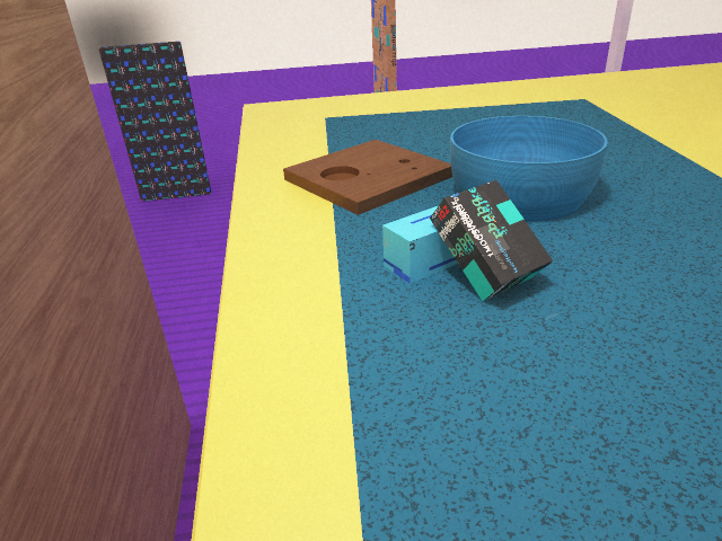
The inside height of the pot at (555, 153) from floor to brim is 5.5 centimetres.
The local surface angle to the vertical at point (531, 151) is 13 deg.
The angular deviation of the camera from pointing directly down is 59 deg.
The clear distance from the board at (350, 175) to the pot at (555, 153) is 1.6 centimetres.
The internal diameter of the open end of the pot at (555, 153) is 13.3 centimetres.
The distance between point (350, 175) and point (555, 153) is 21.2 centimetres.
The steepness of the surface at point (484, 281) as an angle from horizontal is 90 deg.
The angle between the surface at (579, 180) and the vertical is 5 deg.
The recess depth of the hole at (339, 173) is 0.8 centimetres.
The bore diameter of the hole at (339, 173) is 4.1 centimetres.
